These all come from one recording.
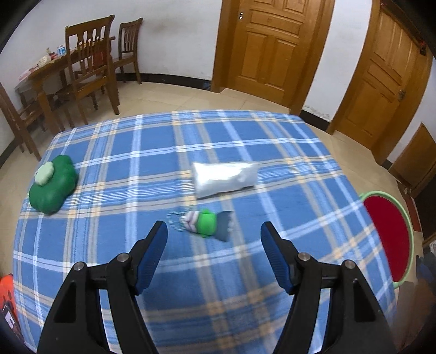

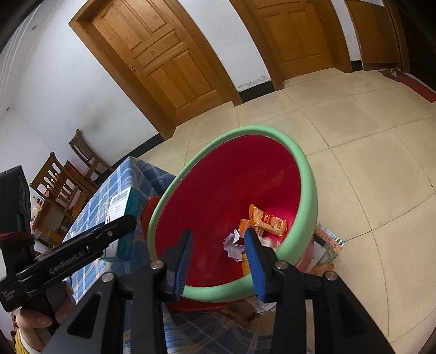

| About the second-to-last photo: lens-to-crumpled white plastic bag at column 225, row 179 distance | 0.17 m. |
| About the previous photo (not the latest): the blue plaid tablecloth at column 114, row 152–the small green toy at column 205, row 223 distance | 0.17 m. |
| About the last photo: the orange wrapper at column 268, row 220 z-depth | 0.36 m. |
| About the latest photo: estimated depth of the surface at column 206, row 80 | 1.61 m. |
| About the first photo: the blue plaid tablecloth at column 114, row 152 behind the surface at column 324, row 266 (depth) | 0.15 m. |
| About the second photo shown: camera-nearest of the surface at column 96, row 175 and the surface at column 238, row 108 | The surface at column 238, row 108. |
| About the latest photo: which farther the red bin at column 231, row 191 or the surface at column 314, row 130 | The surface at column 314, row 130. |
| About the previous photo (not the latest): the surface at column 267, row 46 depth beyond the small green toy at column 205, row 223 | 1.09 m. |
